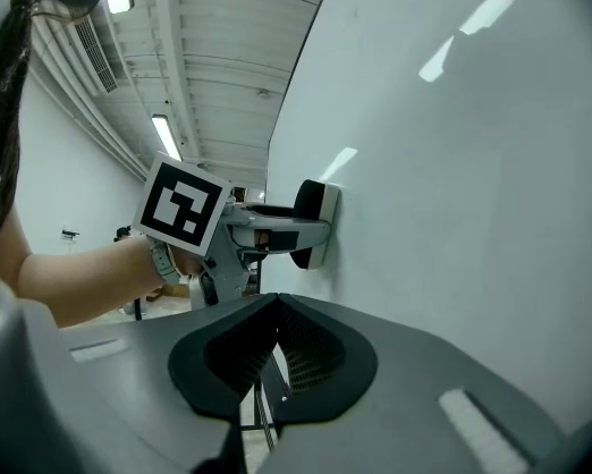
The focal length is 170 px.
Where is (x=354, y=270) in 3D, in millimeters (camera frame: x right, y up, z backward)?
(55, -32, -159)

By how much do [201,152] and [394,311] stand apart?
9.325 ft

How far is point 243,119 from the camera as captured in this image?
1641 mm

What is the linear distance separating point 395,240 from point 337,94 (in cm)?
19.0

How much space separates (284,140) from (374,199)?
15.46 inches

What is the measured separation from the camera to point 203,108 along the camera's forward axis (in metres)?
1.387

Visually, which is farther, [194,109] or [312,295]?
[194,109]

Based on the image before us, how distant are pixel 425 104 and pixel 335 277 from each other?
175 millimetres

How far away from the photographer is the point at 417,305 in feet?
0.310

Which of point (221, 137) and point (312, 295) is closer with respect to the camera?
point (312, 295)

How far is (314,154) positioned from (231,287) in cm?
21.6

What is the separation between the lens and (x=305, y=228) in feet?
0.571

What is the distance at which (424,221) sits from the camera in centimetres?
9.1

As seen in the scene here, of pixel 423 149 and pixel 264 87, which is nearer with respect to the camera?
pixel 423 149

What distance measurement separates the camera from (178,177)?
0.102 metres

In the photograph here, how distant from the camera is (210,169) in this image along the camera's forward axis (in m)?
2.693

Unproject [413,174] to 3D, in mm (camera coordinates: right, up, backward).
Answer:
(78, 39, -96)

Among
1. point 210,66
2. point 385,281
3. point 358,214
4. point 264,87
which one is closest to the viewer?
point 385,281

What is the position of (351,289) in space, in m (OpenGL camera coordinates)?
(0.053, -0.052, -0.162)

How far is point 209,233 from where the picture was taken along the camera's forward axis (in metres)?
0.123

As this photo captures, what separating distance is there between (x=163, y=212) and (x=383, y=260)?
6.69 inches

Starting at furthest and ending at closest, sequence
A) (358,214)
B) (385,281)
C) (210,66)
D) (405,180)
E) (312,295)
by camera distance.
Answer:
(210,66) → (312,295) → (358,214) → (385,281) → (405,180)

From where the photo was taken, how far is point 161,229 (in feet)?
0.361
